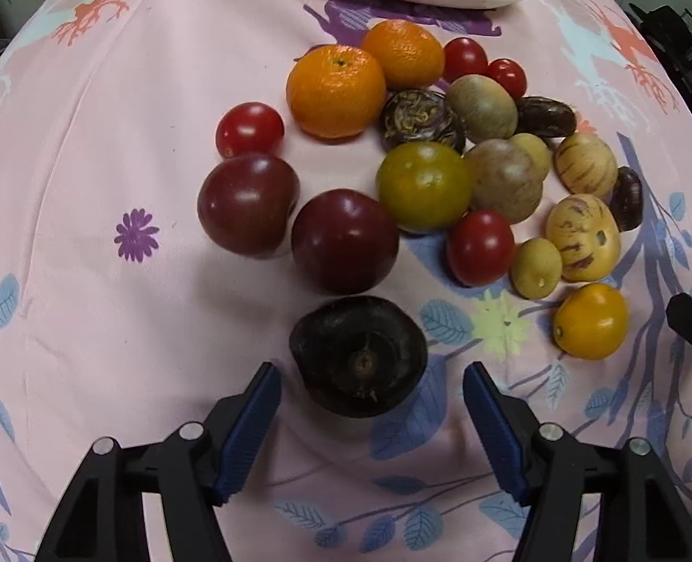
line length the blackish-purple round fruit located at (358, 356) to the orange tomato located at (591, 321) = 107 millimetres
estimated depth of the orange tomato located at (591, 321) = 117 millimetres
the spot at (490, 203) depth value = 128 millimetres
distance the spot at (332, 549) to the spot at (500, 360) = 116 millimetres
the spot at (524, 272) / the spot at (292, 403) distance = 114 millimetres
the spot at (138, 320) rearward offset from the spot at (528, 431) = 53 millimetres
